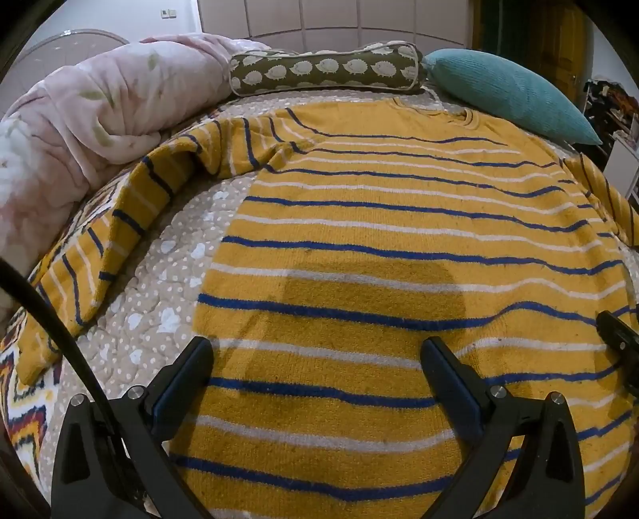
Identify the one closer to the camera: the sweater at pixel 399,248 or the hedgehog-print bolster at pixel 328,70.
The sweater

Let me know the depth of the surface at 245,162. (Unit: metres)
0.209 m

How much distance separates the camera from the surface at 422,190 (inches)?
6.7 in

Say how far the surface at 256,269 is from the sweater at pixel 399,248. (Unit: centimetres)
8.3 cm

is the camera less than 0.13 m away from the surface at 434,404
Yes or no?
Yes

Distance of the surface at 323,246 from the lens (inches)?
5.6 in

